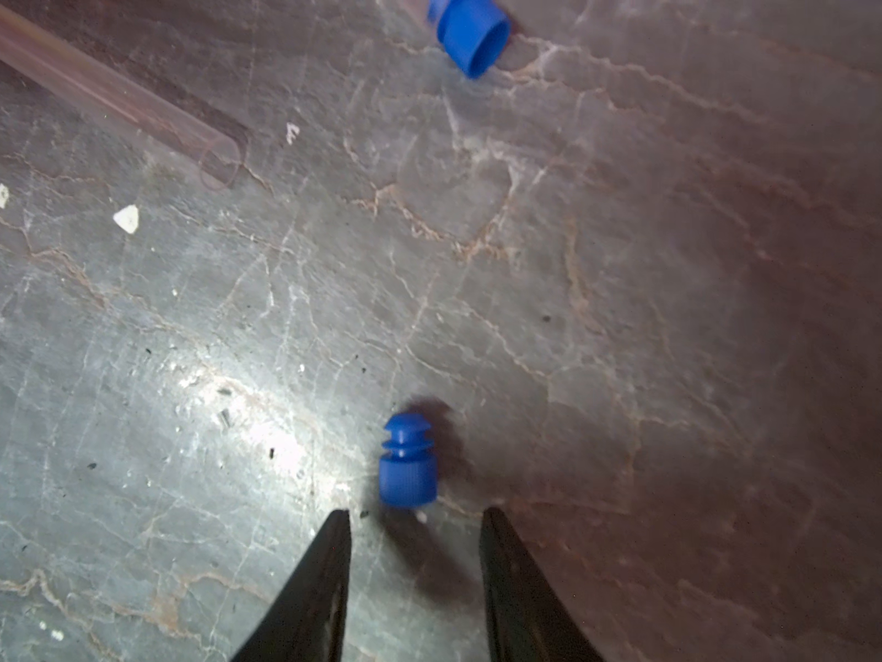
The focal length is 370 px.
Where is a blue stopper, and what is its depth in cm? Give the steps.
Position in the image: (407, 472)
Opposite edges: (380, 460), (435, 460)
Apparent size = 435 - 380 = 55 px
True size: about 1.5 cm
Depth = focal length * true size / apparent size = 370 * 1.5 / 55 = 10.1 cm
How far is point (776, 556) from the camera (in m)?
0.10
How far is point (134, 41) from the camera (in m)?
0.12
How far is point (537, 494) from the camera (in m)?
0.10
